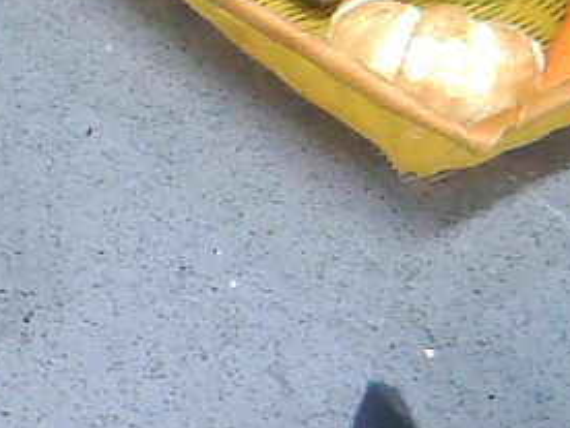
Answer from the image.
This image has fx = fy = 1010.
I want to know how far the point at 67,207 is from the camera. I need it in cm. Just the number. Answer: 42.5
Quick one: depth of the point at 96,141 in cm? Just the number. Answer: 45.9
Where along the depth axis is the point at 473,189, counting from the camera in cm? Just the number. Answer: 47.5
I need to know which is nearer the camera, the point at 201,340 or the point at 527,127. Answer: point at 201,340
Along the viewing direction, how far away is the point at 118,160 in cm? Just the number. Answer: 45.1
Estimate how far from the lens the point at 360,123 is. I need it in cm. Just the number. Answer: 42.7
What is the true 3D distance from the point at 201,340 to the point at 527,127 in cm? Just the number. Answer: 17.0
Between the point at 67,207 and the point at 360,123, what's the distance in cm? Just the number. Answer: 12.7
